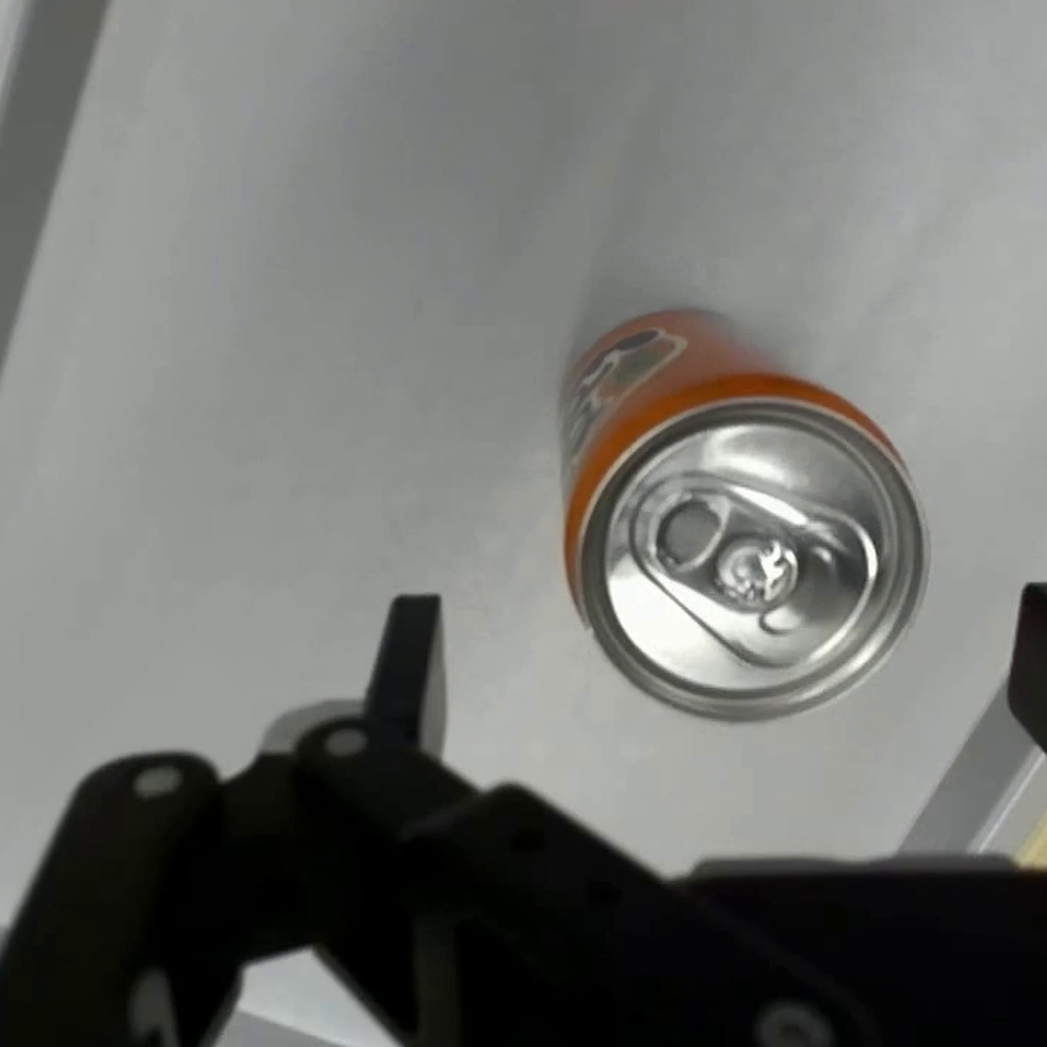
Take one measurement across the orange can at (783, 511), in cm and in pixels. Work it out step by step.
True size: about 5.4 cm
Opposite edges: (566, 518), (919, 508)
Size in the image = sqrt((919 - 566)^2 + (518 - 508)^2) = 353 px
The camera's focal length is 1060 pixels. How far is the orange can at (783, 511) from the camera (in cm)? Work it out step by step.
Depth = focal length * true size / size in the image = 1060 * 5.4 / 353 = 16.2 cm
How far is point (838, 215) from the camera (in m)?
0.246
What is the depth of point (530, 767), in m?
0.290
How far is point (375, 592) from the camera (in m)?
0.276
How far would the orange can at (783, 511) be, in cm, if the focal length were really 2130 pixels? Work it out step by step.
Depth = focal length * true size / size in the image = 2130 * 5.4 / 353 = 32.6 cm
